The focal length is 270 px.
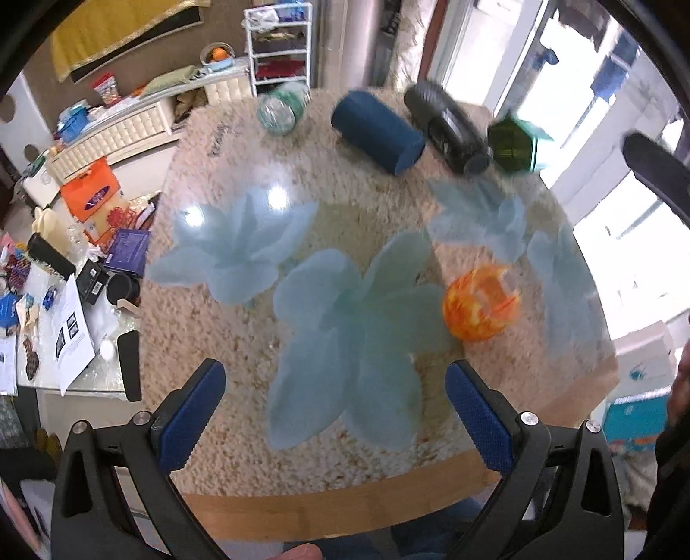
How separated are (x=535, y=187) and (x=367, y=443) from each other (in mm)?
469

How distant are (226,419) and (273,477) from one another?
65mm

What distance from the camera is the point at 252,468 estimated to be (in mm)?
178

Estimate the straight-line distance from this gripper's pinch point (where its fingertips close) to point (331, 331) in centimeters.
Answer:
10.0

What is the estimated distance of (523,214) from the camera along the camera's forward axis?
312 mm

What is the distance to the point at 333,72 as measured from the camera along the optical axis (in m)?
1.13

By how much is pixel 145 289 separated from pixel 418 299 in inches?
11.23

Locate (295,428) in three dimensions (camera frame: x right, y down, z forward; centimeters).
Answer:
(-3.7, 11.9, 19.6)

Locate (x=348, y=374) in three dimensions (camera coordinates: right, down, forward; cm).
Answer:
(0.7, 7.5, 21.7)

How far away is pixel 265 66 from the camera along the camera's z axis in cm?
110.3

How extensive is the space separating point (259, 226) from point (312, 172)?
0.325ft

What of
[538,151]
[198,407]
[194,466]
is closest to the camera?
[198,407]

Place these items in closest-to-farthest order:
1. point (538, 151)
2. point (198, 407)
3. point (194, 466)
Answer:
point (198, 407), point (194, 466), point (538, 151)

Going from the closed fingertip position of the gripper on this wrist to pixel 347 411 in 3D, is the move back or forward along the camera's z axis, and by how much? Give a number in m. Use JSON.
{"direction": "forward", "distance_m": 0.075}

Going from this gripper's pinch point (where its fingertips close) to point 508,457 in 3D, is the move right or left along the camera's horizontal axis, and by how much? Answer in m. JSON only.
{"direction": "right", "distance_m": 0.050}

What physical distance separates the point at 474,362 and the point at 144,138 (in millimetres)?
2036

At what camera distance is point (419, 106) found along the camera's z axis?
0.32 metres

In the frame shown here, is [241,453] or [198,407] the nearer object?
[198,407]

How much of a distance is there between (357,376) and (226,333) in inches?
4.83

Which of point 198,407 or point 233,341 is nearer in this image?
point 198,407

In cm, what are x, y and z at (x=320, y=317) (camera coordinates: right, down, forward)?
(-1.7, 2.7, 23.5)

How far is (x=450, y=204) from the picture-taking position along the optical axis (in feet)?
0.98

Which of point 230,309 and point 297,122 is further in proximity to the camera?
point 297,122

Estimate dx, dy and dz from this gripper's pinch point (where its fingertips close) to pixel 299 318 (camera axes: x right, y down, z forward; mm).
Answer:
(-36, -6, 102)

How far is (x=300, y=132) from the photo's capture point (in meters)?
0.34

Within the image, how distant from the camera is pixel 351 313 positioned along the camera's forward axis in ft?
0.78

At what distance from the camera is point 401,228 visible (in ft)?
0.91
